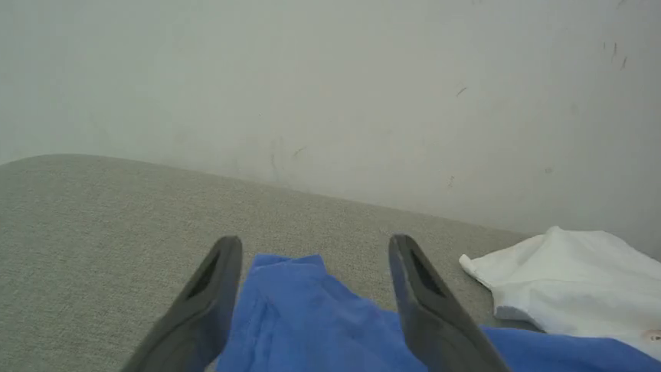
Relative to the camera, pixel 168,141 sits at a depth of 0.592 m.
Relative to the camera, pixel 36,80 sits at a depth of 0.566 m.
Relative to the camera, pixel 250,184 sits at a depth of 0.434 m.
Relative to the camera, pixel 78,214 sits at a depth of 0.327 m.
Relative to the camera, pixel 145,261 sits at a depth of 0.280 m.
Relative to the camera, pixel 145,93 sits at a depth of 0.555 m.
